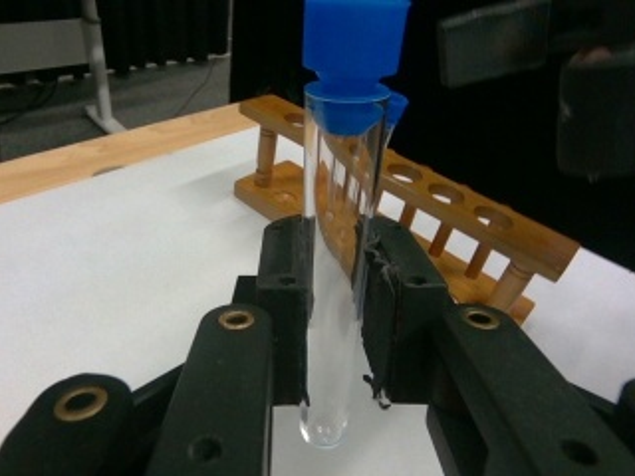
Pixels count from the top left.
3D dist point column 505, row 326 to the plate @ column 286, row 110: Plate not found
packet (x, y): Not in this picture
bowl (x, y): Not found
